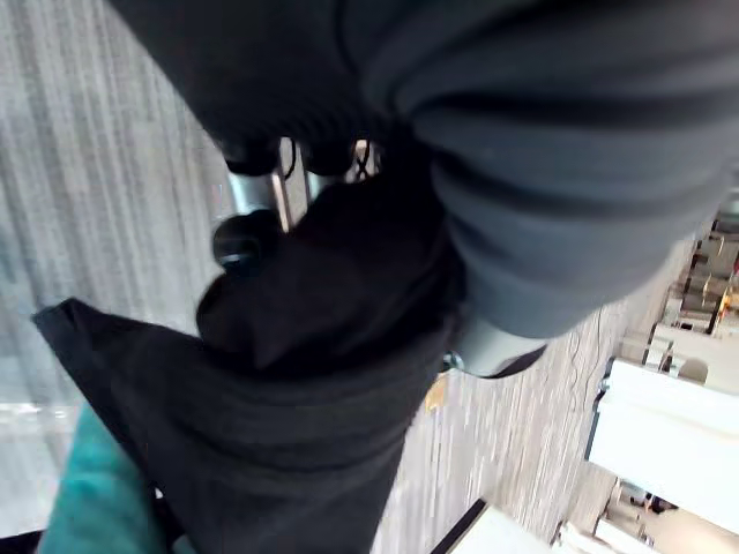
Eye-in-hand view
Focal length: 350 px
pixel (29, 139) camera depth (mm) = 446
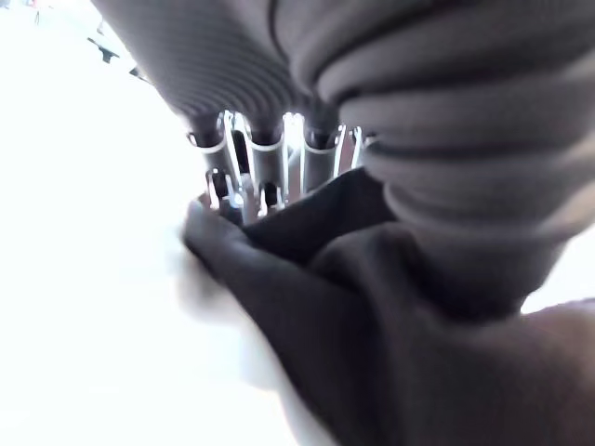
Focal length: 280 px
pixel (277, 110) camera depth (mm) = 93
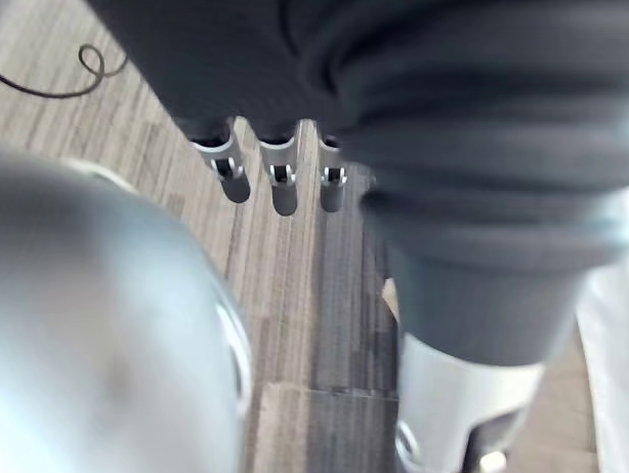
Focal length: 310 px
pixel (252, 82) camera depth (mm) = 63
